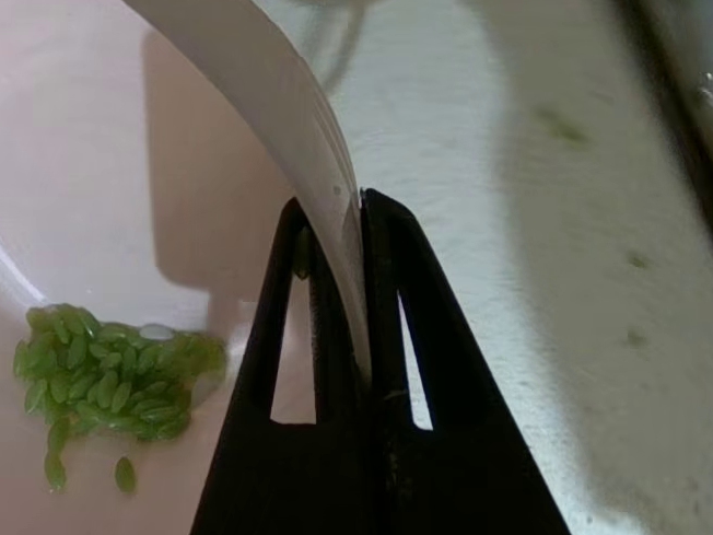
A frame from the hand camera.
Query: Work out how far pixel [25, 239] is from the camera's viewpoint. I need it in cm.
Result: Around 18.0 centimeters.
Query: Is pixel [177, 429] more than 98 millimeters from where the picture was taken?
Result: yes
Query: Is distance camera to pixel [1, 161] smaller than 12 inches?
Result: yes
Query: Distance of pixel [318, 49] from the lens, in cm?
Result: Looks like 35.8 centimeters.
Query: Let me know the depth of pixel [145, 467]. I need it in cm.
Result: Maybe 18.0 centimeters.
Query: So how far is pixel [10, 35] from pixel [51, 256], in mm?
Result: Just about 59 millimeters.
